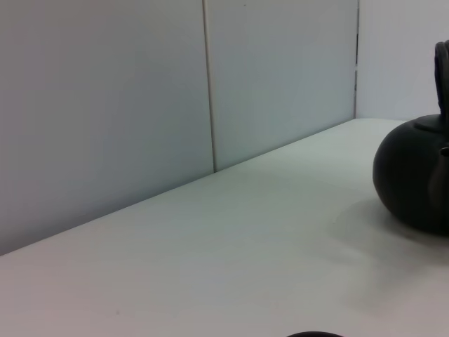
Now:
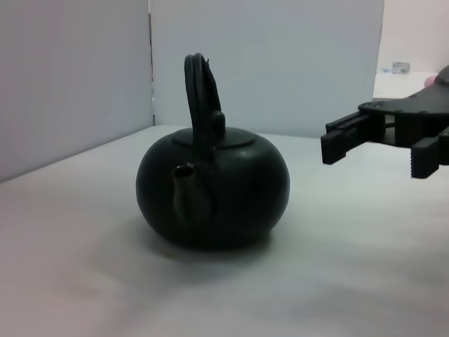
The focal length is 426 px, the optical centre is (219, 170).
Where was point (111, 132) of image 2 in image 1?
[317, 124]
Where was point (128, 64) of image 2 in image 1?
[335, 58]
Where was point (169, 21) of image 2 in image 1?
[378, 12]
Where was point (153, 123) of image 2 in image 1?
[354, 117]
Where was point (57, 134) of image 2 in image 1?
[274, 125]
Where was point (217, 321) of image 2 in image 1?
out of view
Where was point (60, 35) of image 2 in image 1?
[282, 35]
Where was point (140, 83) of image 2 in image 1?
[345, 77]
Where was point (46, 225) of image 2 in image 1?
[282, 202]
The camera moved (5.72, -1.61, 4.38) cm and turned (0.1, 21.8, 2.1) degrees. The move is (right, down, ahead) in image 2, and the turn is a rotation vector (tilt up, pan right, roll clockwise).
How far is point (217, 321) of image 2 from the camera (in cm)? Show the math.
Match in image 1: out of view, so can't triangulate
Depth ≈ 27.5 cm
